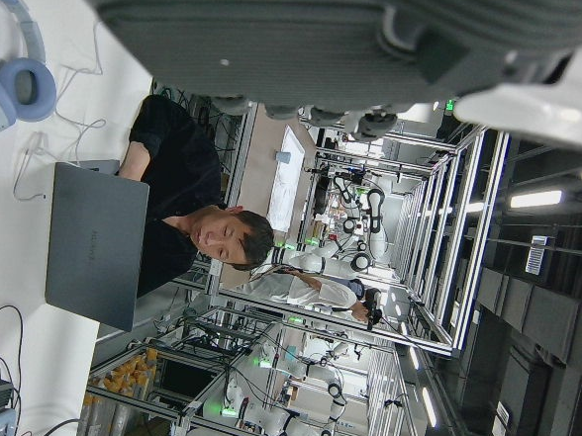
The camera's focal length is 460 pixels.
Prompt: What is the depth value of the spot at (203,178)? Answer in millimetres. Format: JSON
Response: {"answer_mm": 1304}

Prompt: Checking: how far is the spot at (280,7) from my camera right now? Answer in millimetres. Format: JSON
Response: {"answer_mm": 77}

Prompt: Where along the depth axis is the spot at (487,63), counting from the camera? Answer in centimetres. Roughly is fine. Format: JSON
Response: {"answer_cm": 8}

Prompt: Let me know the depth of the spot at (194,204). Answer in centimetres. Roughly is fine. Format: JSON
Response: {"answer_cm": 132}

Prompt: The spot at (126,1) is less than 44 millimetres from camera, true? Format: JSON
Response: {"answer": false}

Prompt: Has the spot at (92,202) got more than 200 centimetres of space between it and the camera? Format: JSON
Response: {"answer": false}

